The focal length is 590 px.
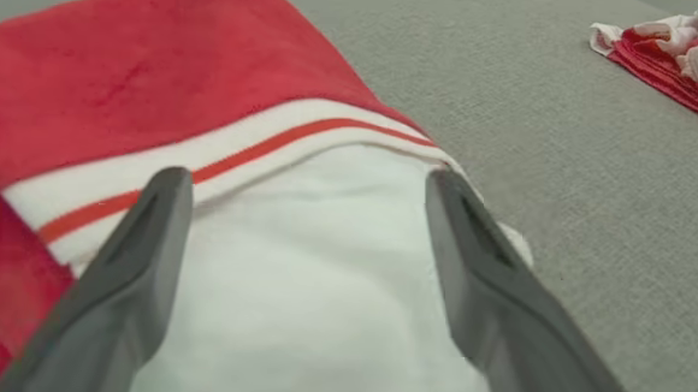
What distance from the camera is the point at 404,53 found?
0.35 metres

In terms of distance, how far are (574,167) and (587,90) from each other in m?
0.09

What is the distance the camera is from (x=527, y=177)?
0.28 m

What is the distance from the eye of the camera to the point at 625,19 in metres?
0.47

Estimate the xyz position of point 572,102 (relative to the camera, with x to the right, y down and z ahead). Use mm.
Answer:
(128, -55, 346)

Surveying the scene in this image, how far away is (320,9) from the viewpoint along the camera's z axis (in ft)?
1.25

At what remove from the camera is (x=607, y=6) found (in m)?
0.50

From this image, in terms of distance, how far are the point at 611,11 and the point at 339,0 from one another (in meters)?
0.24

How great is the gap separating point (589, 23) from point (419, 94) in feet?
0.72

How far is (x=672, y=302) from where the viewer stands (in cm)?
24.0

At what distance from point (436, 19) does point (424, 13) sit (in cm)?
1.0

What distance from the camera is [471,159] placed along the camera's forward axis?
0.28m

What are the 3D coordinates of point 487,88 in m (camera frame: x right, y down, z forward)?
(0.079, -0.062, 0.335)

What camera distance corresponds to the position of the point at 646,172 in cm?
30.6

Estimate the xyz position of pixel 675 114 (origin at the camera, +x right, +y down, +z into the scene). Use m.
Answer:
(0.195, -0.049, 0.363)

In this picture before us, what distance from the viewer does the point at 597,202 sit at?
0.28 metres

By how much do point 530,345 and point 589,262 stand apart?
0.603 feet
